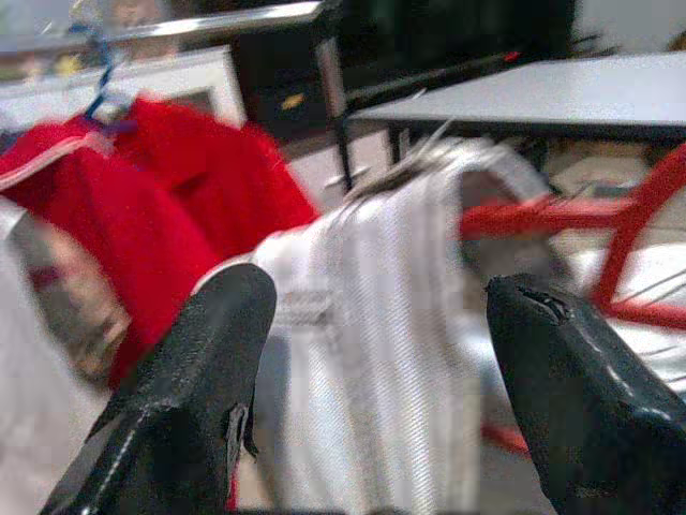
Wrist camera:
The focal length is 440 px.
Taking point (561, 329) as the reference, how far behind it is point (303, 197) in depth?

approximately 16.8 inches

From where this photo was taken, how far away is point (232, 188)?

approximately 19.5 inches

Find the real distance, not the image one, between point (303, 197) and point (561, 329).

approximately 17.4 inches

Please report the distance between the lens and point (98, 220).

approximately 16.9 inches

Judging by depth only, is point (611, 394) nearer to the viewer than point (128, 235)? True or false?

true

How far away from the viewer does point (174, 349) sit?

approximately 2.6 inches

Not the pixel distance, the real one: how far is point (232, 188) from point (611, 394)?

approximately 18.7 inches

